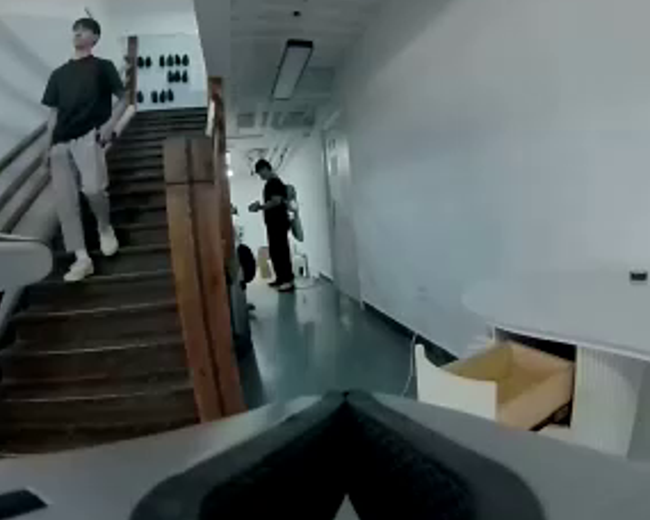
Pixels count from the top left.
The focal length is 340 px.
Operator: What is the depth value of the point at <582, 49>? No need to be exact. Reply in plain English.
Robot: The point at <582, 49> has a depth from the camera of 88 cm.
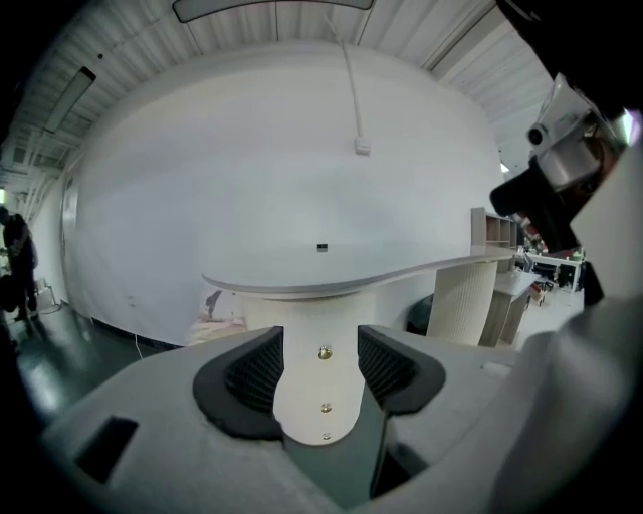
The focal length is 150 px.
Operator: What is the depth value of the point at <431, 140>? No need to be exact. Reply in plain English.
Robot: The point at <431, 140> has a depth from the camera of 85 cm.
